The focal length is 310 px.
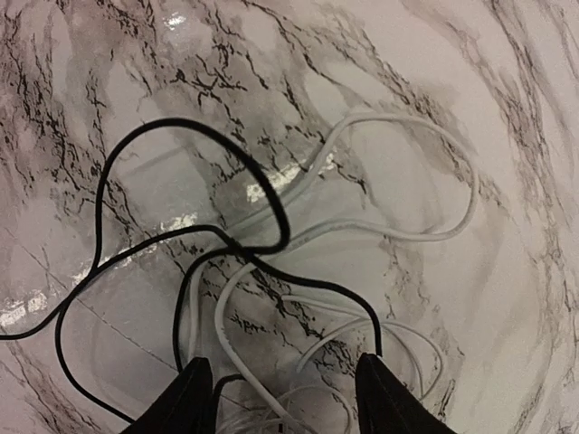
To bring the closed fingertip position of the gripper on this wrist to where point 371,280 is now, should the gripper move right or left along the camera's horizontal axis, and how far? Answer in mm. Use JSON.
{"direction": "right", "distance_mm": 32}

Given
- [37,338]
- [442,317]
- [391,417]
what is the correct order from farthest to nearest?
[442,317], [37,338], [391,417]

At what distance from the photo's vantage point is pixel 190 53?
0.326 feet

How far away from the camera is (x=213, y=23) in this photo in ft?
0.330

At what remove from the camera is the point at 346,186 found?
0.360ft

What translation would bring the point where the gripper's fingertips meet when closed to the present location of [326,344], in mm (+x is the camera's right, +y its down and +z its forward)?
(15, -3, 15)

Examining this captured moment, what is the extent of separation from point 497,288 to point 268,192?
0.121 metres

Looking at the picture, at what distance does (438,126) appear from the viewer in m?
0.118

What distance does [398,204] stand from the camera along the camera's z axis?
114mm

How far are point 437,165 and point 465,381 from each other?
4.26 inches

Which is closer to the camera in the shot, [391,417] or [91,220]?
[391,417]

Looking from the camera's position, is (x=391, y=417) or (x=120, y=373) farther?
(x=120, y=373)

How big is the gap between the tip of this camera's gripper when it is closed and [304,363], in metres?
0.016

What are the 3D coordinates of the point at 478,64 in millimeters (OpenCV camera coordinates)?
(99, -76, 124)

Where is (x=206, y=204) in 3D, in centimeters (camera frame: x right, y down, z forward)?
(-2.5, -0.3, 10.1)

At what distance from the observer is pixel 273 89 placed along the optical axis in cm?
10.5

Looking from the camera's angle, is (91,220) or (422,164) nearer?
(91,220)

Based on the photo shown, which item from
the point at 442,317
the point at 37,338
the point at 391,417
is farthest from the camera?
the point at 442,317

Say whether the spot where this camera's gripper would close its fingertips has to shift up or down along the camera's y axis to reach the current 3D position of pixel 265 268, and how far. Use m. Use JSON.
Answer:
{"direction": "up", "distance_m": 0.034}

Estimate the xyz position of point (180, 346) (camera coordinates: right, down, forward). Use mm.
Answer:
(-36, 46, 99)

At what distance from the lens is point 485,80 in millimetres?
125

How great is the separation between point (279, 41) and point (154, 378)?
133mm

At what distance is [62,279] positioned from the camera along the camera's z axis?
0.299 ft

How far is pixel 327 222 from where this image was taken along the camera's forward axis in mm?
109

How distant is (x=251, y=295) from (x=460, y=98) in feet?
0.409

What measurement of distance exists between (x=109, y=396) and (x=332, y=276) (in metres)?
0.099

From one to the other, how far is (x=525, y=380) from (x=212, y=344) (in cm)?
18.9
